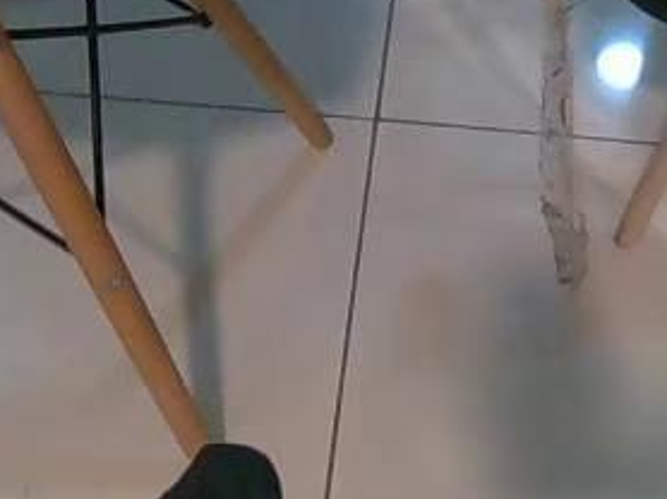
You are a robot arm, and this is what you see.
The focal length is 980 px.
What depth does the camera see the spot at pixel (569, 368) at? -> Close to 78.8 cm.
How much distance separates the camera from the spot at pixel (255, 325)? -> Roughly 82.1 cm from the viewpoint.
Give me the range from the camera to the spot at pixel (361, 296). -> Around 83.3 cm.
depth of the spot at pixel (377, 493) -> The depth is 73.5 cm.
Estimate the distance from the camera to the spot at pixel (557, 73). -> I'd estimate 95.8 cm.
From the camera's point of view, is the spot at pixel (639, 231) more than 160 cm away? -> No.
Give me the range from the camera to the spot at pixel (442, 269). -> 84.5 cm, roughly.
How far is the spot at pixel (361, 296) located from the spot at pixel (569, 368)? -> They're about 18.5 cm apart.
